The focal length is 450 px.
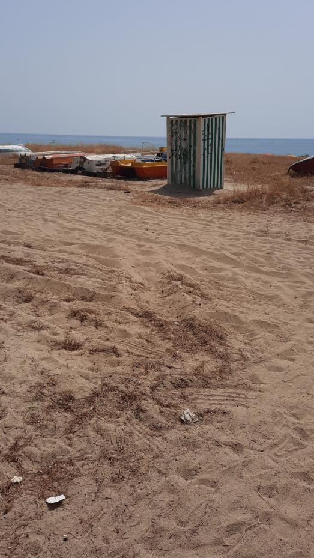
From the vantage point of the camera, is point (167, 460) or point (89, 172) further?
point (89, 172)

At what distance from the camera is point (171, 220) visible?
27.7 feet

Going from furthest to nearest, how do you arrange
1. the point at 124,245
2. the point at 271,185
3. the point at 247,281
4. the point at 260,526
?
the point at 271,185 → the point at 124,245 → the point at 247,281 → the point at 260,526

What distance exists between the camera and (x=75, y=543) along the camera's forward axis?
2.27 m

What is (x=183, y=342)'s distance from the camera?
4.14 metres

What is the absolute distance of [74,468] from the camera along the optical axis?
8.94 ft

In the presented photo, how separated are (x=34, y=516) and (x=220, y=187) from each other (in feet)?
36.3

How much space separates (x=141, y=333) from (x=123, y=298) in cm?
70

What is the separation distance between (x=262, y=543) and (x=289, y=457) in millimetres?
665

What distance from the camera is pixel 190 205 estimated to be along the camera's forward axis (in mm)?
10206

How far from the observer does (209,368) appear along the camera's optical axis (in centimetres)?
377

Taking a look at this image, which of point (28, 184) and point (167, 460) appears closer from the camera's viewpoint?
point (167, 460)

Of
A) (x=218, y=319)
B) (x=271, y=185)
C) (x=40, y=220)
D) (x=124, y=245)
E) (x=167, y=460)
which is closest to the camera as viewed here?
(x=167, y=460)

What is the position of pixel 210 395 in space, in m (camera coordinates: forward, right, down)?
(3.43, 0.40, 0.87)

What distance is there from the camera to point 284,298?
505cm

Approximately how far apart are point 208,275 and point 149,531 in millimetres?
3634

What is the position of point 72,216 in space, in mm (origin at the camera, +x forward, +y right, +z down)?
(8342, -1542, -1147)

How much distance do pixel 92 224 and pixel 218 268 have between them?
2.76 metres

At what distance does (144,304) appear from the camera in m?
4.82

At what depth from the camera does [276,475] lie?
2688 millimetres

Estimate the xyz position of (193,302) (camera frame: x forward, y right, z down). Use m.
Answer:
(4.86, 0.39, 0.25)

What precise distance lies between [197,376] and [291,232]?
15.9 ft

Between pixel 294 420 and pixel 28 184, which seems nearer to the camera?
pixel 294 420
